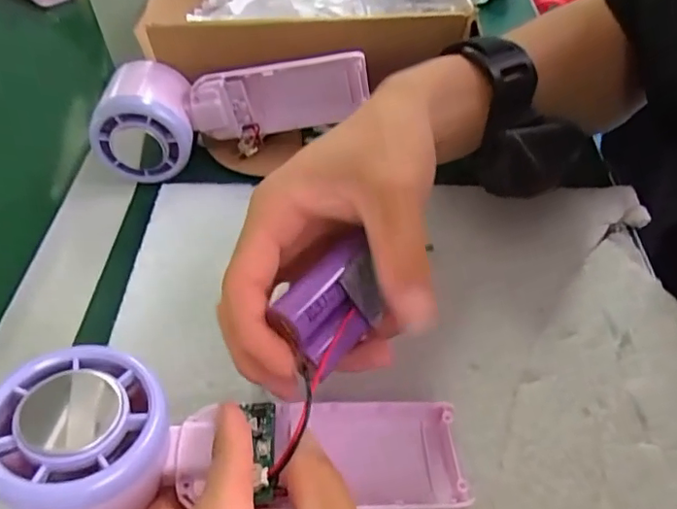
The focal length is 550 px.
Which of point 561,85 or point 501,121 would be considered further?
point 561,85

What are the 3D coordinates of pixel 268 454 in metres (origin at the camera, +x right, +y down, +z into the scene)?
(-0.026, 0.073, 0.203)

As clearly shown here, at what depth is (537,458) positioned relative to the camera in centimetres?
22.1

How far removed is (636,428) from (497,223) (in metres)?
0.131

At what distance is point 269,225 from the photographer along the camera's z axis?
216mm

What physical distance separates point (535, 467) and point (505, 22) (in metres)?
0.418

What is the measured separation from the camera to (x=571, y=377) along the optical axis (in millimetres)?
242

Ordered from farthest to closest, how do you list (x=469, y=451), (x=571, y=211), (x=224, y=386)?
(x=571, y=211)
(x=224, y=386)
(x=469, y=451)

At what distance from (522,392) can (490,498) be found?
0.162 feet

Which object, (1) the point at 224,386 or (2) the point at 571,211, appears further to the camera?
(2) the point at 571,211

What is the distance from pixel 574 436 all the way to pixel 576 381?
0.026 meters

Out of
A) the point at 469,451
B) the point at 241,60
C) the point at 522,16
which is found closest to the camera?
the point at 469,451

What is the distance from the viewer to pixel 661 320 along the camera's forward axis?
260 millimetres

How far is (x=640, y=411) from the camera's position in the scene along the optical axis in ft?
0.757

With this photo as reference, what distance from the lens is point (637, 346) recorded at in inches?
9.92

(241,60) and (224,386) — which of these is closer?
(224,386)

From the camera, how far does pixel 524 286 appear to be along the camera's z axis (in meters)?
0.280

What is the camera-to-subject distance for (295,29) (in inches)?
13.34

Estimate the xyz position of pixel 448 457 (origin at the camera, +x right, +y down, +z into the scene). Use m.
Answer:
(0.045, 0.083, 0.224)

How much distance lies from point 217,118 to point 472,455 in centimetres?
24.4

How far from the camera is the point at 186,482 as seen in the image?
194 millimetres

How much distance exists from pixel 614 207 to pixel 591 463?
16.6cm

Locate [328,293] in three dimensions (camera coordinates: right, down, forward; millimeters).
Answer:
(-4, 15, 212)
